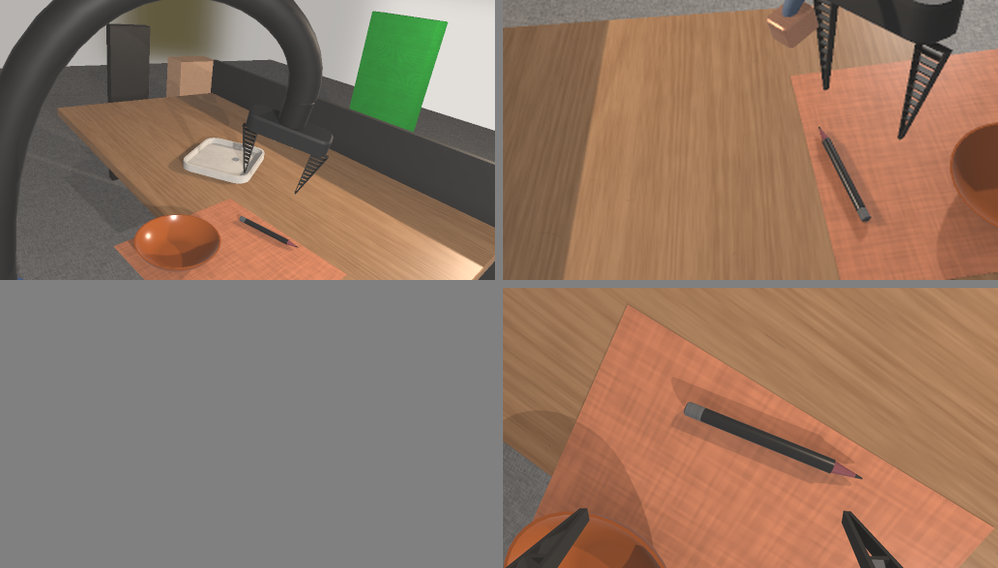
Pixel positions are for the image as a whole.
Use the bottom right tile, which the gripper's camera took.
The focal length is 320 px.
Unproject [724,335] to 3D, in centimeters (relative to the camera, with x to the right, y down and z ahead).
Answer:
(-2.0, -7.1, 24.5)

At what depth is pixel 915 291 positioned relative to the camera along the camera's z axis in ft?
0.72

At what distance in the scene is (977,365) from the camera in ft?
0.73

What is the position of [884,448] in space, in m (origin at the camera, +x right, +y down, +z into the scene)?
(0.103, 0.016, 0.243)

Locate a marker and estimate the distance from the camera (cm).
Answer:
(767,440), 24.3 cm

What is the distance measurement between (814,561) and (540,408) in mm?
275

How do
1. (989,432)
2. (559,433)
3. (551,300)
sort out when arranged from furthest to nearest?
(559,433) → (551,300) → (989,432)

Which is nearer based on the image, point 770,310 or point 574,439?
point 770,310

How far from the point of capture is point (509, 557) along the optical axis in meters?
0.27

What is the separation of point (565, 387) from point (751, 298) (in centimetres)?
17.6

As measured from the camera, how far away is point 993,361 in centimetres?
22.1

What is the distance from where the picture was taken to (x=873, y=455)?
245mm

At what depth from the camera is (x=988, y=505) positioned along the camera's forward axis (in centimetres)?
24.0

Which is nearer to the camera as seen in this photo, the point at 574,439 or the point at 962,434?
the point at 962,434

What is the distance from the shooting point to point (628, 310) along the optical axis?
251 millimetres

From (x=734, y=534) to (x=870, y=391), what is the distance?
16.3 centimetres

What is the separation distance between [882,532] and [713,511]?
5.53 inches

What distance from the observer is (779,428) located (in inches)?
9.90
